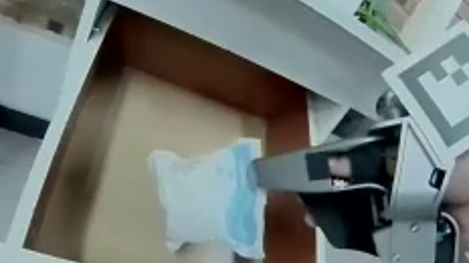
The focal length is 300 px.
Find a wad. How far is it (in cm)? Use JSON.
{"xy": [205, 199], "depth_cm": 25.9}
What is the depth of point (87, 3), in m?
0.273
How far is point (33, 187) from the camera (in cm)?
21.5
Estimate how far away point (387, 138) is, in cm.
17.0
